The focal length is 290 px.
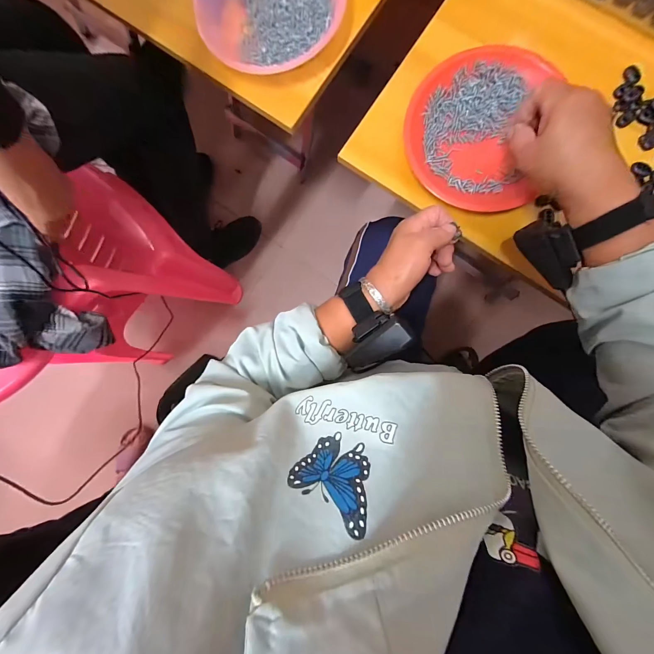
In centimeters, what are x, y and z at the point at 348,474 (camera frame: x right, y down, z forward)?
(1.2, 8.4, 16.6)

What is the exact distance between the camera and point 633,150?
0.353 metres

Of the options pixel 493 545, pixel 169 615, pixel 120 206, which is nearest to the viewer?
pixel 169 615

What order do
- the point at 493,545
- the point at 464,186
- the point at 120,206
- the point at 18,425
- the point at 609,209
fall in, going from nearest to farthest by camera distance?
1. the point at 493,545
2. the point at 609,209
3. the point at 464,186
4. the point at 120,206
5. the point at 18,425

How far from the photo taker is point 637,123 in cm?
35.4

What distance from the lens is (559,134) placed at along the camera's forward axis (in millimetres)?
262

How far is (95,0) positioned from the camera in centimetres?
41.3

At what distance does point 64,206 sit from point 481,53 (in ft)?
1.758

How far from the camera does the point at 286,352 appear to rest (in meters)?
0.304

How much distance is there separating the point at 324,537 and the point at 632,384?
0.294 metres

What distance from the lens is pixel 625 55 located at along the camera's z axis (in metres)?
0.351

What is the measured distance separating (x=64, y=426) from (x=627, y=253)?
1407 mm

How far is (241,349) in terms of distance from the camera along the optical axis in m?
0.311

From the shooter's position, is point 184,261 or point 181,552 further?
point 184,261

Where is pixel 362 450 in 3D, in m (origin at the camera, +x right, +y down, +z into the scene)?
(0.022, 0.075, 0.178)

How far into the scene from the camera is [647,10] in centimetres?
34.8

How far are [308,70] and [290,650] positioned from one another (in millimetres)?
555

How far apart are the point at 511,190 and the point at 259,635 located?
451 mm

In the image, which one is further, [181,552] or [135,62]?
[135,62]

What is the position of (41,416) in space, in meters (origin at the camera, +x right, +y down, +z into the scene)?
(-0.934, 0.294, 0.957)

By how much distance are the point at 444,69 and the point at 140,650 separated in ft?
1.735

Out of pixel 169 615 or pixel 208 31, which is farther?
pixel 208 31

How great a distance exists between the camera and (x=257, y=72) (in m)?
0.403
